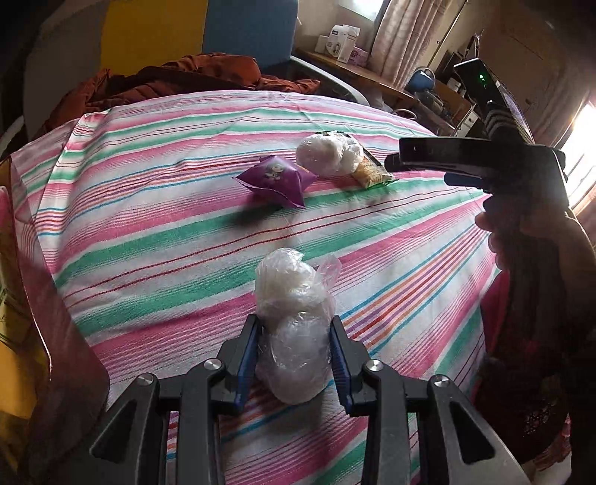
Judging by depth only, is the striped cloth at [157, 239] nearer to the viewer than the purple packet at [274, 181]? Return JSON. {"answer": true}
From the camera, how far is the cracker pack at [371, 174], in m? Return JSON. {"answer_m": 0.229}
which is nearer, point [276, 412] or point [233, 298]
Return JSON. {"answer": "point [276, 412]"}
distance from camera to point [440, 214], in m? Return JSON. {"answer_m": 0.266}
Give the 3D distance separating the cracker pack at [371, 174] and the striped cloth at [157, 239]. Use m. Return JSON. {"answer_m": 0.217}
I'd like to know the distance between the purple packet at [274, 181] and point [440, 214]. Use m. Return JSON. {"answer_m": 0.242}
Say the depth of point [225, 181]. Use m. Return JSON. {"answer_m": 0.185}
